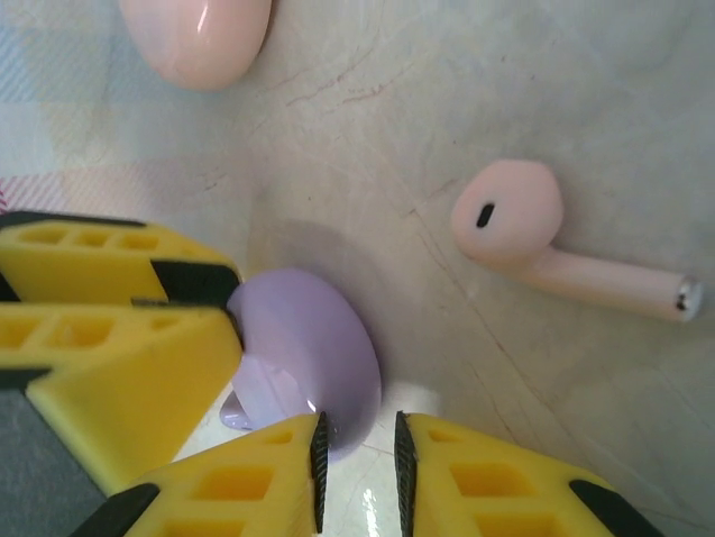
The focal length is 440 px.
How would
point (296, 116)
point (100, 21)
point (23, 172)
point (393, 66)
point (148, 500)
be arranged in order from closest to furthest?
1. point (148, 500)
2. point (393, 66)
3. point (296, 116)
4. point (100, 21)
5. point (23, 172)

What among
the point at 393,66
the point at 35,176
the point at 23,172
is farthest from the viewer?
the point at 23,172

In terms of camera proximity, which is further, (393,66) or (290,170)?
(290,170)

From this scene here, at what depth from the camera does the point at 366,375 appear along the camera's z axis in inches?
3.71

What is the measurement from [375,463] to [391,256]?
0.059m

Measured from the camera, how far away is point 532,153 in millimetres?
66

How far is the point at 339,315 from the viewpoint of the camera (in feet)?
0.311

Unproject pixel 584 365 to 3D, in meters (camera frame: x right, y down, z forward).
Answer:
(0.036, 0.015, 0.069)

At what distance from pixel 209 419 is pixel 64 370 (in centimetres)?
14.4

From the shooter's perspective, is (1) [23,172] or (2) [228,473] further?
(1) [23,172]

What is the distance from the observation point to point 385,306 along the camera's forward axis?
0.320 feet

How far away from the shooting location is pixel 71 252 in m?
0.110

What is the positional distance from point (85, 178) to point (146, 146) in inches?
3.90

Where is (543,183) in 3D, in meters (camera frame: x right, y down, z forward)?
(0.026, -0.012, 0.060)

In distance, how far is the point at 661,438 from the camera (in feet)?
0.210

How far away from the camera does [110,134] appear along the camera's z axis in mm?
193

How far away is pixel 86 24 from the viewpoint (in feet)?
0.582

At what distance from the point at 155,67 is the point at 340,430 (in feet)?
0.310

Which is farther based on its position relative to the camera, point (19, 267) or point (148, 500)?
point (19, 267)

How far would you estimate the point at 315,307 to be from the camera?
9.4 cm

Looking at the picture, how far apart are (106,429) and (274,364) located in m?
0.034

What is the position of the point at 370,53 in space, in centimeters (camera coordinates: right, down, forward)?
(0.3, -4.0, 8.2)

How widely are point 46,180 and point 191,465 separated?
32.7 centimetres
